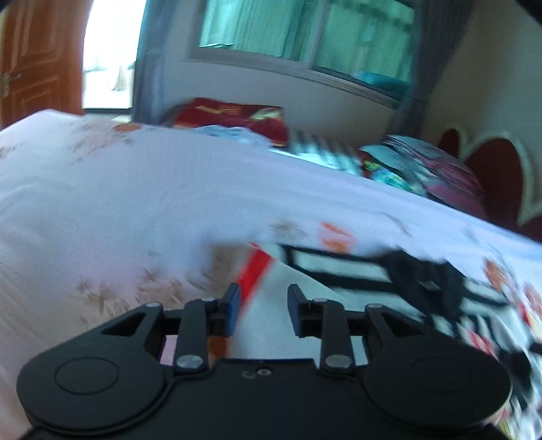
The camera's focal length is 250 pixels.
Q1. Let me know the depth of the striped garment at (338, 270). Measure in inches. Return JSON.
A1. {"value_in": 9.6}

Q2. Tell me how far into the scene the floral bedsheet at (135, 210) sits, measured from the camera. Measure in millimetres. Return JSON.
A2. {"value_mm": 253}

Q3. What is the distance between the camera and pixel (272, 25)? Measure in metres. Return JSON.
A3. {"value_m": 1.395}

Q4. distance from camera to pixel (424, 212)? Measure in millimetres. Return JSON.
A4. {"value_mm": 410}

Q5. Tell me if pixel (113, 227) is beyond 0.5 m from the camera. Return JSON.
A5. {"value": false}

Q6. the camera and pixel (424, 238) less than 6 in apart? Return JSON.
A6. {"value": false}

